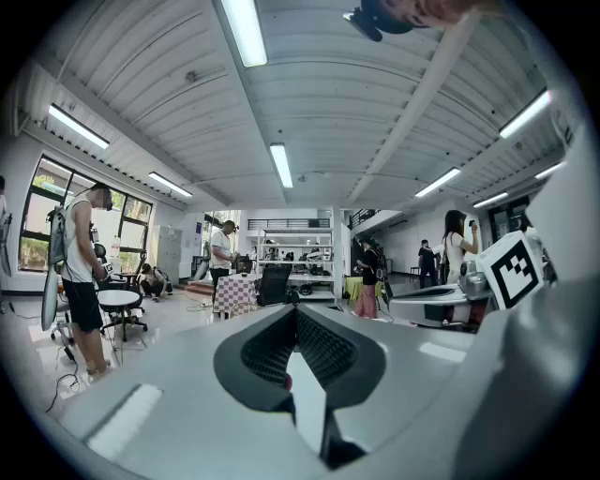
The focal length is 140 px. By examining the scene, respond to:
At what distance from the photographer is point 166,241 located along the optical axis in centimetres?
331.1

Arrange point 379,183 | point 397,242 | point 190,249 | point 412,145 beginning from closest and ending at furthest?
point 412,145 → point 379,183 → point 190,249 → point 397,242

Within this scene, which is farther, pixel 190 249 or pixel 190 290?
pixel 190 249

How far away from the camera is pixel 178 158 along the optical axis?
6.838ft

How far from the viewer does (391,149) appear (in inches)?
70.24

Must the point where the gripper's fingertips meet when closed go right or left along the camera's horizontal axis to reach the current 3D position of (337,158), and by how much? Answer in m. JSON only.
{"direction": "right", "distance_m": 0.763}

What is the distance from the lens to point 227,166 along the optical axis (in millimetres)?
2558

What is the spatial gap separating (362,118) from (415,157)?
58.00 inches

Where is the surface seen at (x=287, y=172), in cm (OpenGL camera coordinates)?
(-14.4, 109.7, -228.2)

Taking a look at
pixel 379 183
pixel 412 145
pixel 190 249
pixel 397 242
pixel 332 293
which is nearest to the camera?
pixel 412 145

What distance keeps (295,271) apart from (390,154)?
372.0 cm

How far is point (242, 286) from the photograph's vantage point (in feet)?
6.649

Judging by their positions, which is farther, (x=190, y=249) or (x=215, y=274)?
(x=190, y=249)

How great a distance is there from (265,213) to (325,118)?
408.9 cm

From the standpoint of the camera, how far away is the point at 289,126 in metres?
1.706

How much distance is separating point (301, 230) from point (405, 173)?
9.261 feet

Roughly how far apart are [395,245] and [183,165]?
25.069 feet

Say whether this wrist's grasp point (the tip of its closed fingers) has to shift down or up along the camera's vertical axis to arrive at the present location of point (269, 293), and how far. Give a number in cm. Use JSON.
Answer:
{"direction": "down", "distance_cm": 81.3}

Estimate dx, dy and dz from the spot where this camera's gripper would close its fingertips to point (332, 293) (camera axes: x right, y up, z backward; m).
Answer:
(0.980, -1.482, -3.504)

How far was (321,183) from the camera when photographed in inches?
129.81

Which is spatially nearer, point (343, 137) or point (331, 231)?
point (343, 137)

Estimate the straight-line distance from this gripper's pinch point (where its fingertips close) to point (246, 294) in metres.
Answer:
2.199

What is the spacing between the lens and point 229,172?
9.028 feet

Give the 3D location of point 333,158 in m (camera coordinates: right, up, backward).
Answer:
(0.702, 1.474, -2.410)

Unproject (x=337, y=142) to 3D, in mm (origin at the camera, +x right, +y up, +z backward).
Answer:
(684, 1536, -2001)

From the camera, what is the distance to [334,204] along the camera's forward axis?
13.298 ft

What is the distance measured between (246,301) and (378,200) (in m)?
4.482
